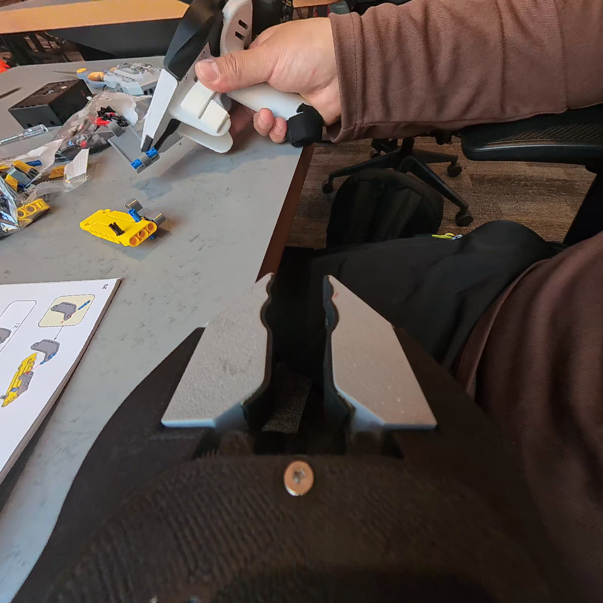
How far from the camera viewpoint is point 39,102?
0.336 m

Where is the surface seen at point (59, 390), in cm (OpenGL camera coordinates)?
(-12.5, -4.6, -13.0)

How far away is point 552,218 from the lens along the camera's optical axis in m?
1.089

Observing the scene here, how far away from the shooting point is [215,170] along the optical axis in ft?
0.816

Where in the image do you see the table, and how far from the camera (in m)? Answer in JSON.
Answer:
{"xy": [212, 228], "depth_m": 0.198}

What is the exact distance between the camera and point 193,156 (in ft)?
0.878

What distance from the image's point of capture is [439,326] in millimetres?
225

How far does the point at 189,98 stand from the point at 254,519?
282 mm

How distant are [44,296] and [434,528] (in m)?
0.237

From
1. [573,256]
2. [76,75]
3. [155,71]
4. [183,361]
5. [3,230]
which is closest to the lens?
[183,361]

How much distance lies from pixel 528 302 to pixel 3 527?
0.278m

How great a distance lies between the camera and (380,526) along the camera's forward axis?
4.4cm

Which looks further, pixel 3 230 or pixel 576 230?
pixel 576 230

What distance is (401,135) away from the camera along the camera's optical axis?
9.93 inches

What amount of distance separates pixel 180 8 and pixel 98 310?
2.072 feet

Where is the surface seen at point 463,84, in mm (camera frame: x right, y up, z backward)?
(138, 185, -216)

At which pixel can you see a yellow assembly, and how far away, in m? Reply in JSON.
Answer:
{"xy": [120, 226], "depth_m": 0.185}

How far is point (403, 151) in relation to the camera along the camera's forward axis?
108.4cm
